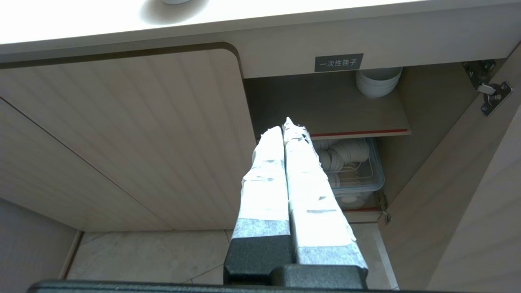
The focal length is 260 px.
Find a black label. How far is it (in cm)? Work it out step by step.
Location: (338, 63)
Edges: (314, 64), (361, 61)
Size in pixels = sqrt((361 - 314)^2 + (64 - 61)^2) = 47 px
Real size: about 6.7 cm
Distance = focal length * real size / size in pixels = 260 * 6.7 / 47 = 37.1 cm
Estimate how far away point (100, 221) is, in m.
0.98
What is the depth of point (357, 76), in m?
0.73
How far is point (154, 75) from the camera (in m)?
0.38
